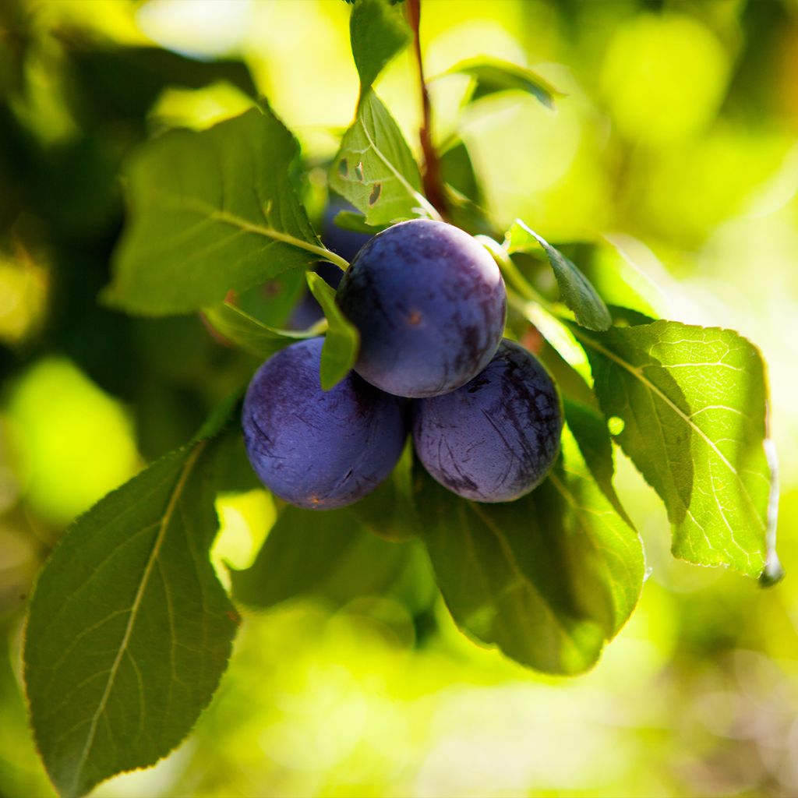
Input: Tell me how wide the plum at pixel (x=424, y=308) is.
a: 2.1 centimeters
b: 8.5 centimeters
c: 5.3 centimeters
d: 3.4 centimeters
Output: d
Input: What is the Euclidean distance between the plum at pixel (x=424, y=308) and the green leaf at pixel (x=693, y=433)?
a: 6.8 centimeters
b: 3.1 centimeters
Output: a
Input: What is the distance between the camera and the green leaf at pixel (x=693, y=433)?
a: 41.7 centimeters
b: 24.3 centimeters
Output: b
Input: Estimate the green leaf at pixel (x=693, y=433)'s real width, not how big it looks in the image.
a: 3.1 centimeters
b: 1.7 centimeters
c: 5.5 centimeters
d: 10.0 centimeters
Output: a
